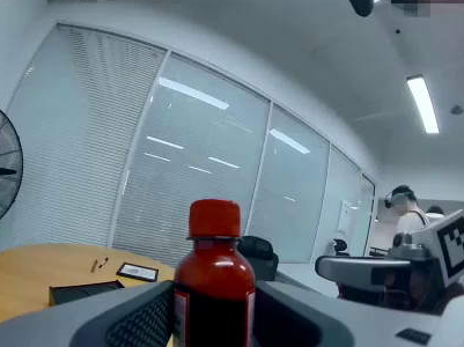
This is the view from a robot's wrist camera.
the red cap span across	2.5 cm.
